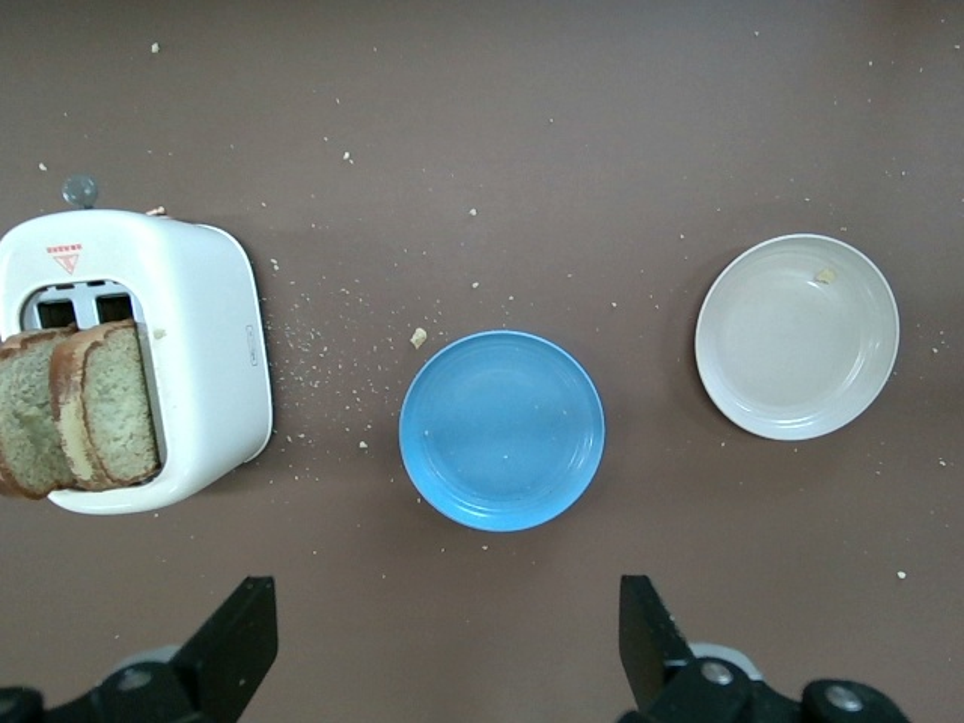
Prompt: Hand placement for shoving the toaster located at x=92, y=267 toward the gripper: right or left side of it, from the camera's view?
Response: left

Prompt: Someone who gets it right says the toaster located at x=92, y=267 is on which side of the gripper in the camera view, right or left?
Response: left

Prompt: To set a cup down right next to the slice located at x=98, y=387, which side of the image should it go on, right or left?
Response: left

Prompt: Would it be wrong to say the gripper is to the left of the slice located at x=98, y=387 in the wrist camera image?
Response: yes

